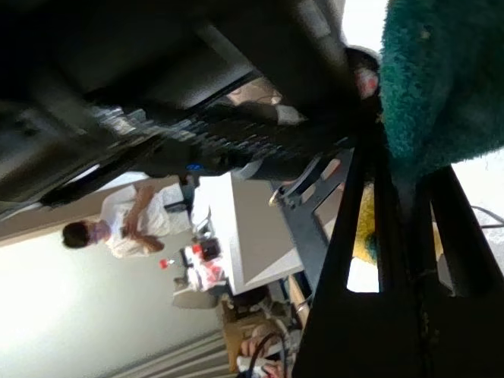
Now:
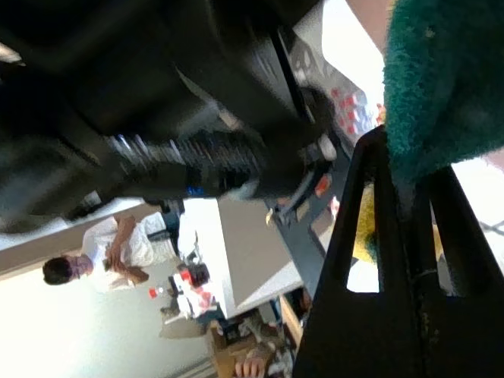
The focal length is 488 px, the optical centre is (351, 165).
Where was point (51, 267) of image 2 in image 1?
[70, 231]
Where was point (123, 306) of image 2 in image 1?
[136, 273]
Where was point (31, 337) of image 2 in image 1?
[48, 296]
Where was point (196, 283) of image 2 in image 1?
[206, 257]
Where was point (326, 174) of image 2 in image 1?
[334, 160]
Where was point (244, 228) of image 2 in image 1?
[254, 206]
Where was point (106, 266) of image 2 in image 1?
[123, 234]
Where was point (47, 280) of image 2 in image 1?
[66, 243]
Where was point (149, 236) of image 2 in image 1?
[166, 207]
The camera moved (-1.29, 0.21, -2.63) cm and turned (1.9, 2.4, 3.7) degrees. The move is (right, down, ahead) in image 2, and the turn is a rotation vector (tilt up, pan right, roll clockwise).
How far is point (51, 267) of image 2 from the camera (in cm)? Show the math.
Same point in image 1: (70, 231)
Lens distortion: small
Corrected for the turn = (70, 231) rotated by (-1.9, -2.4, -3.7) degrees = (46, 269)
Shift in x = 46 - 51 = -5 px, too small to triangulate
Estimated depth ≈ 303.3 cm
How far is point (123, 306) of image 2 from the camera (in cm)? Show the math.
Same point in image 1: (136, 273)
Lens distortion: small
Corrected for the turn = (136, 273) rotated by (-1.9, -2.4, -3.7) degrees = (117, 307)
Shift in x = 117 - 123 = -6 px, too small to triangulate
Estimated depth ≈ 353.9 cm
